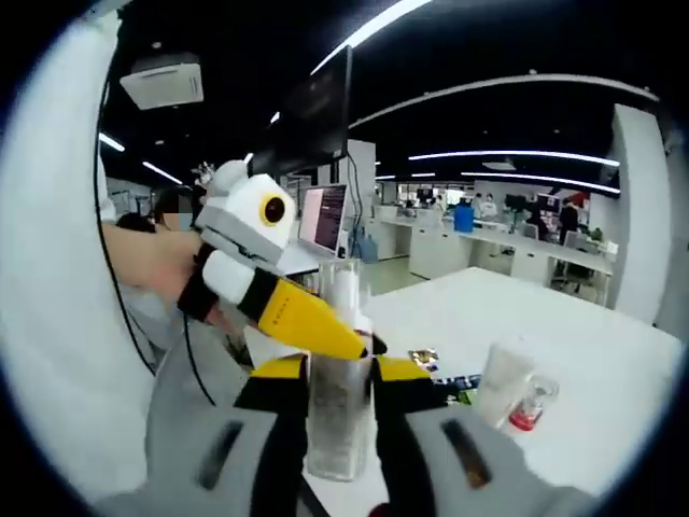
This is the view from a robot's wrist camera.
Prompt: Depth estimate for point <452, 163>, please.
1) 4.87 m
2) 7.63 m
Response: 1)

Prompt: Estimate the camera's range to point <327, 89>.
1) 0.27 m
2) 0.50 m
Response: 2)

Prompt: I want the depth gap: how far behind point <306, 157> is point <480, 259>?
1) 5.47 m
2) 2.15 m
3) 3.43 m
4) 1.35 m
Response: 2)

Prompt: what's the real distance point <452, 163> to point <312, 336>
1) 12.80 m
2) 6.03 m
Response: 2)

